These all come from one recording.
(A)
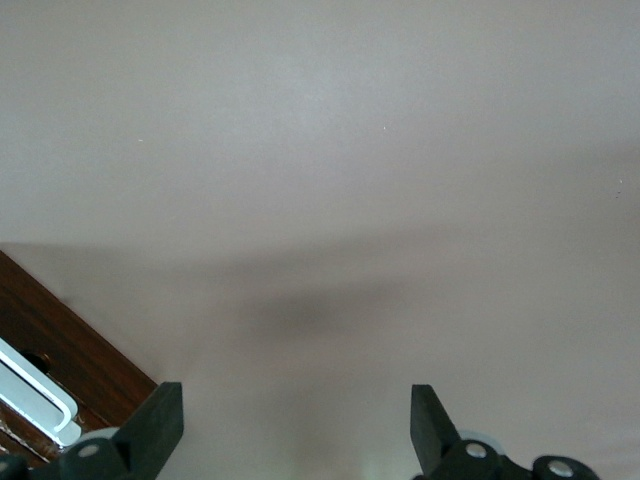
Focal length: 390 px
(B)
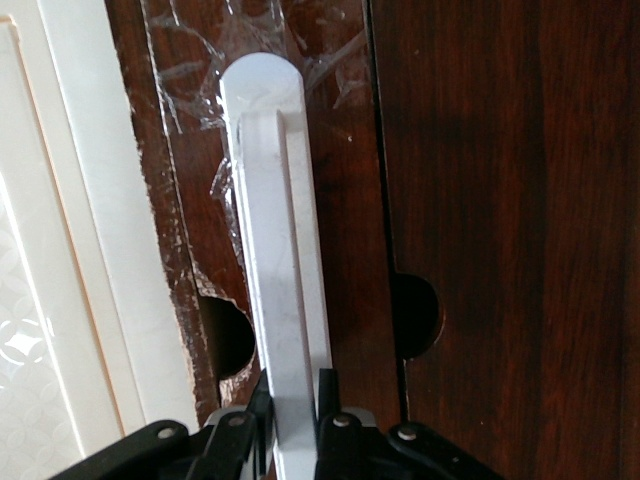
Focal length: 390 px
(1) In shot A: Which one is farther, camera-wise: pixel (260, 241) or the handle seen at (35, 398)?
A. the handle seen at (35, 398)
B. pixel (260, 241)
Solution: B
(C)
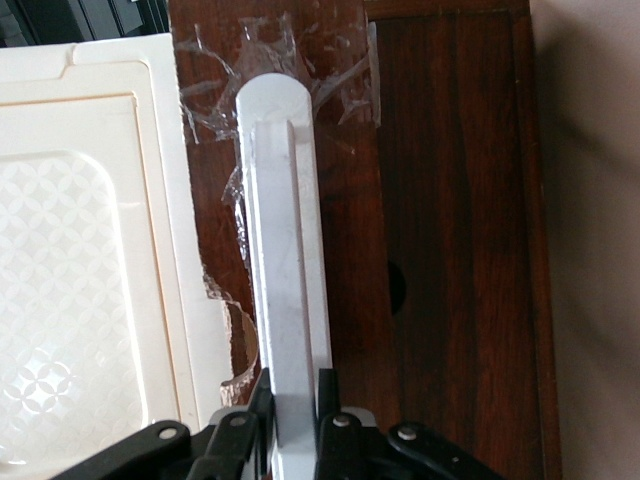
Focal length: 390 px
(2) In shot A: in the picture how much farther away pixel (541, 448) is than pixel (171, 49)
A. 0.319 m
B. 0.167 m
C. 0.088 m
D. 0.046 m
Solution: B
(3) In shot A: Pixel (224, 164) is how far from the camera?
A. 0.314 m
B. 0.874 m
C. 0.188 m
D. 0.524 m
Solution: D
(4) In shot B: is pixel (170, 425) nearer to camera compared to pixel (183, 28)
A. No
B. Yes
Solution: B
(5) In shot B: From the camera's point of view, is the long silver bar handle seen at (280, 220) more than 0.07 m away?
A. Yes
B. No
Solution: A
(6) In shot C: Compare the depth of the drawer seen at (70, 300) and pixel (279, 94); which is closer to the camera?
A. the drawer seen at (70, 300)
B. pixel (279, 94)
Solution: B
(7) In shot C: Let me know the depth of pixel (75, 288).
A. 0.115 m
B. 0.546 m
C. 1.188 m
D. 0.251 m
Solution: D
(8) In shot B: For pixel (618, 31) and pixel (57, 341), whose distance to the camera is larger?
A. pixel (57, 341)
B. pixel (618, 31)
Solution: A
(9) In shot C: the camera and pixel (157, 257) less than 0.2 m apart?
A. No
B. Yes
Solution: A
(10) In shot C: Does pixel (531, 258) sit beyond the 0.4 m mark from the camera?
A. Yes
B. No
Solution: B
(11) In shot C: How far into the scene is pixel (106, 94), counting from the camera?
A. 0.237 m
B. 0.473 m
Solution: A
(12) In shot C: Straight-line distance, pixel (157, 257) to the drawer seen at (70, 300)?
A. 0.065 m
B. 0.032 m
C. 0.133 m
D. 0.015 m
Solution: A
